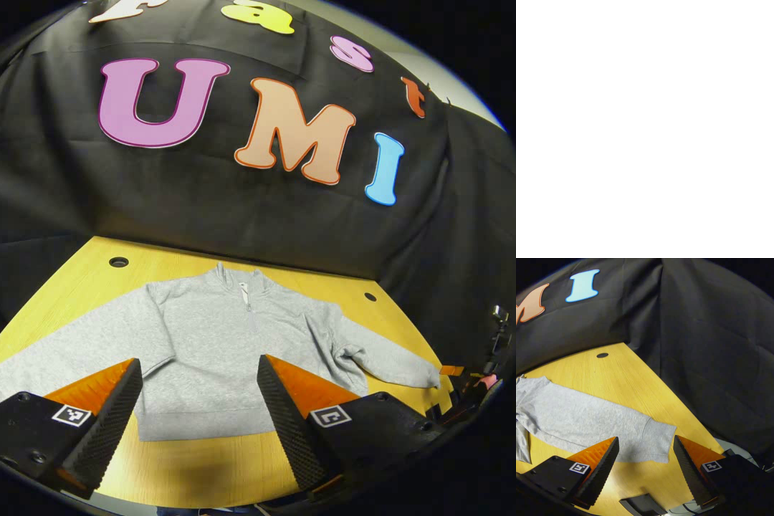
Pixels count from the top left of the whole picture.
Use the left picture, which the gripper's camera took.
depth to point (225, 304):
47 cm
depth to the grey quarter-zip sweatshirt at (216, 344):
37 cm
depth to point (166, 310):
40 cm
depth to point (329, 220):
66 cm
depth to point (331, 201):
62 cm
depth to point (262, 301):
51 cm
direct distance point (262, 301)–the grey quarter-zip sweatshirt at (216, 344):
17 cm
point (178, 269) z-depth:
56 cm
